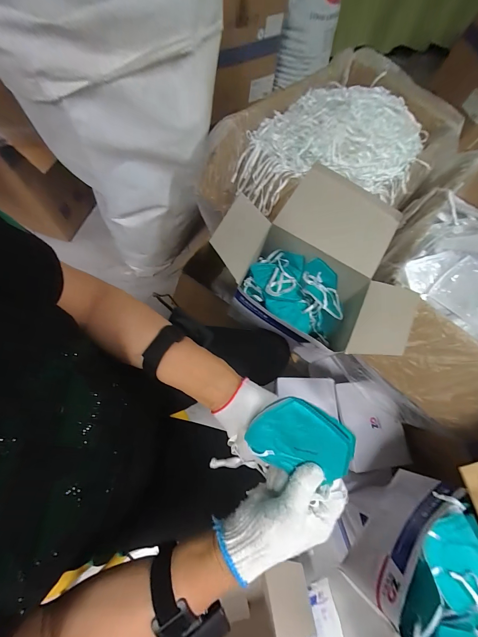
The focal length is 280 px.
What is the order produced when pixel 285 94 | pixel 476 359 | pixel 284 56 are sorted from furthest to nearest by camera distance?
pixel 284 56 → pixel 285 94 → pixel 476 359

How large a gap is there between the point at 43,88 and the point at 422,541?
109.9 centimetres

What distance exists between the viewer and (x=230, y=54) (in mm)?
1078

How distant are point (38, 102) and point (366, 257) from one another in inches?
33.49

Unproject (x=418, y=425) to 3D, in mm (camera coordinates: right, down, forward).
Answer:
(528, 314, 815)

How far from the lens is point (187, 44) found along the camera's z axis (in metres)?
0.60

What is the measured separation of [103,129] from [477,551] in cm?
112.6

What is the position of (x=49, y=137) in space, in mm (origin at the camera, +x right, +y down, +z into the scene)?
(-452, -433, 663)

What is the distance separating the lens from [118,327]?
330 millimetres

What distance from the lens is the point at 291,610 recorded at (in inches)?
27.78

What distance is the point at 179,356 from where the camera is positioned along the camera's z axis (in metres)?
0.34

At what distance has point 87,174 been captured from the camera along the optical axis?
0.75 m

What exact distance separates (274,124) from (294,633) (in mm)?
1344

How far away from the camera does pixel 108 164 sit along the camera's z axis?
0.71 metres

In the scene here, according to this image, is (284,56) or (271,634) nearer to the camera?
(271,634)

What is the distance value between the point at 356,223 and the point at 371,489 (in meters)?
0.77

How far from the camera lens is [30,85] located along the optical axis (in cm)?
54.1

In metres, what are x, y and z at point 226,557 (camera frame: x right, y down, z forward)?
(-0.013, 0.249, 0.288)

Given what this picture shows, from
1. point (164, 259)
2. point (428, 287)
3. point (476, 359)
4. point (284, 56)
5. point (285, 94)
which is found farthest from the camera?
point (284, 56)

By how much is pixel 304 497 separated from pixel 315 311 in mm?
447

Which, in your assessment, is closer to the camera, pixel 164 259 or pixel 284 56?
pixel 164 259

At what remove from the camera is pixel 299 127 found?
2.377ft

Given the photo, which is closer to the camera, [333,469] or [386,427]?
[333,469]
